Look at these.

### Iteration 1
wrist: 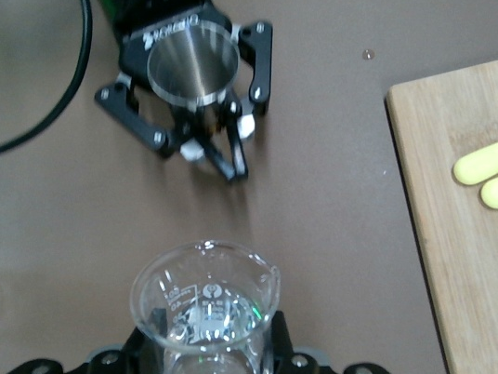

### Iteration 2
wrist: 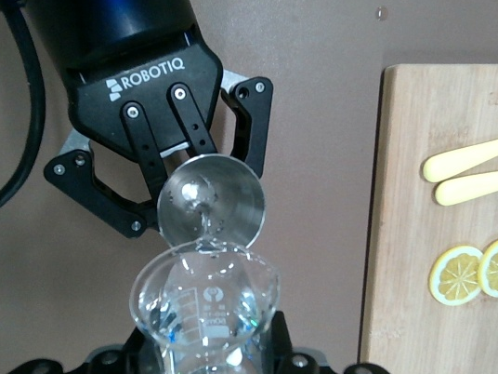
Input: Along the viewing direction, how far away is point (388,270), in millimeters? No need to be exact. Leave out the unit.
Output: 314
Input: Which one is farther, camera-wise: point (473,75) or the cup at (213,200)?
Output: point (473,75)
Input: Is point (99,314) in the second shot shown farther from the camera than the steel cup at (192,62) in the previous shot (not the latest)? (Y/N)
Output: Y.
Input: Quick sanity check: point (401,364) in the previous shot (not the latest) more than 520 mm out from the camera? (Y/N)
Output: N.
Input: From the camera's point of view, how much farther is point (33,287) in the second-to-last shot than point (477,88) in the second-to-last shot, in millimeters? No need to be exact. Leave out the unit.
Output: 72
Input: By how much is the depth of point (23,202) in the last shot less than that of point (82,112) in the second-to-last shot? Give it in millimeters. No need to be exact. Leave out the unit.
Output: 101
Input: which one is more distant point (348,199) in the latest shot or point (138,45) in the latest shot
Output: point (348,199) in the latest shot
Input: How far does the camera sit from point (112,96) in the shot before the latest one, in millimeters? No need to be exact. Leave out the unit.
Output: 221
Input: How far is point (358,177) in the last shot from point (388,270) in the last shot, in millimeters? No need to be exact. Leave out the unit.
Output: 86
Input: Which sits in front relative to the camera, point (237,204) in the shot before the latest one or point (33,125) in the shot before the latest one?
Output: point (237,204) in the shot before the latest one
